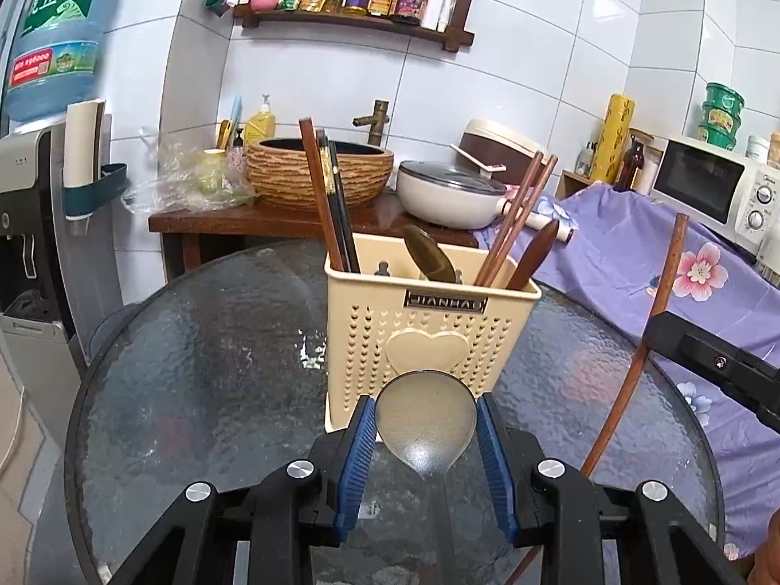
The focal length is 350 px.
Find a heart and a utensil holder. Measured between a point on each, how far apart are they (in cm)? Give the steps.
Heart: at (411, 349), depth ≈ 23.6 cm
Utensil holder: at (398, 323), depth ≈ 22.4 cm
Gap across the image ≈ 2.0 cm
Depth gap = 23.6 - 22.4 = 1.2 cm
Straight-line distance = √(gap across the image² + depth gap²) = √(2.0² + 1.2²) = 2.3 cm
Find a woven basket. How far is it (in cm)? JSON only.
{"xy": [277, 165], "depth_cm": 67.2}
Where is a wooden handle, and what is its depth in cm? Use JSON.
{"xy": [678, 238], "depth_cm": 12.9}
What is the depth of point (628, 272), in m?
0.803
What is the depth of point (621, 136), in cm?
101.7
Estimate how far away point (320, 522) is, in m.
0.064
